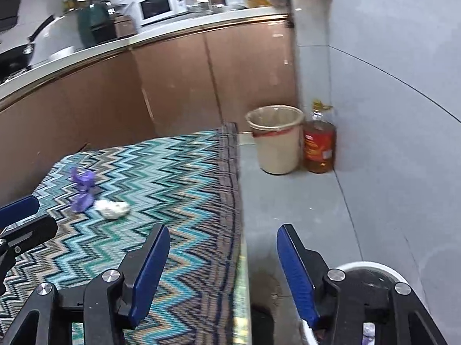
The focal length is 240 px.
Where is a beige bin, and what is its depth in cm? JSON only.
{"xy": [275, 142], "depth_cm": 107.1}
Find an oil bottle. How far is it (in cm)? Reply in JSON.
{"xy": [319, 144], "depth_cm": 105.8}
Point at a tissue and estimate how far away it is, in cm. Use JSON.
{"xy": [112, 207], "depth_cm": 39.5}
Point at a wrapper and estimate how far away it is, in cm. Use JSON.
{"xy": [83, 202], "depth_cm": 43.6}
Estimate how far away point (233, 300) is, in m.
0.253
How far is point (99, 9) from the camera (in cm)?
110.7
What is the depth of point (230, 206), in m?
0.378
